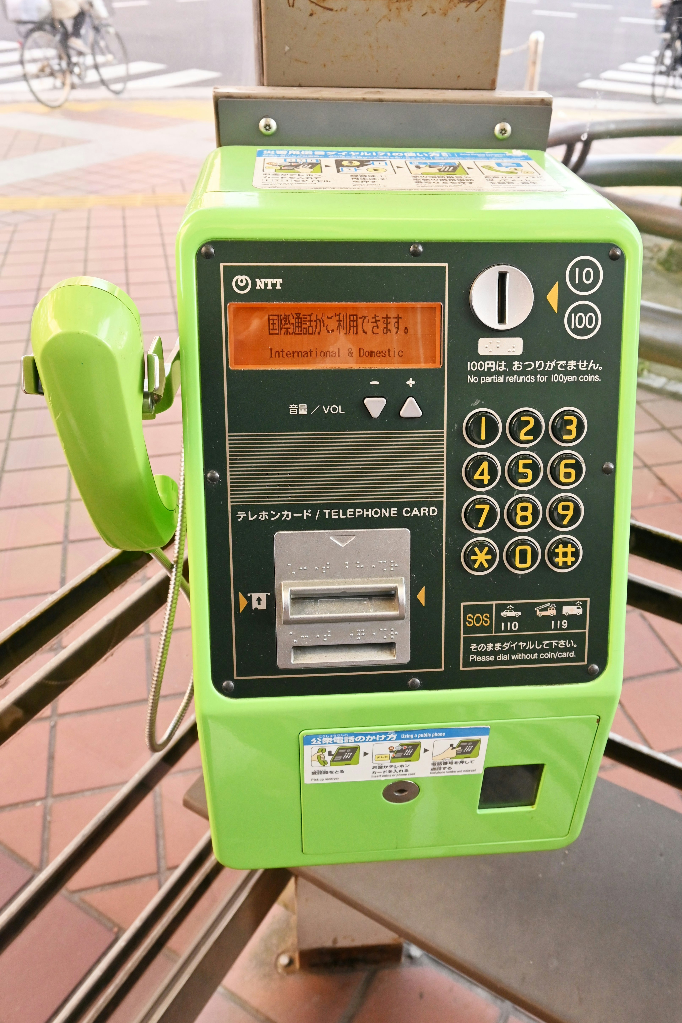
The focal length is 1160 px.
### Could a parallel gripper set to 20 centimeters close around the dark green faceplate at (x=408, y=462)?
no

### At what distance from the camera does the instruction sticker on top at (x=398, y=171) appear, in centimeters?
76.7 centimeters

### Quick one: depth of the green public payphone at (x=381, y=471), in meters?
0.730 meters

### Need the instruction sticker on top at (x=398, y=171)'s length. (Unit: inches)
8.0 inches

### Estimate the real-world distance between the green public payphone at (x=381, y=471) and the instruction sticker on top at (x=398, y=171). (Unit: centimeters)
20.3 centimeters

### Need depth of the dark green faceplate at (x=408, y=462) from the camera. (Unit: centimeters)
73.2 centimeters

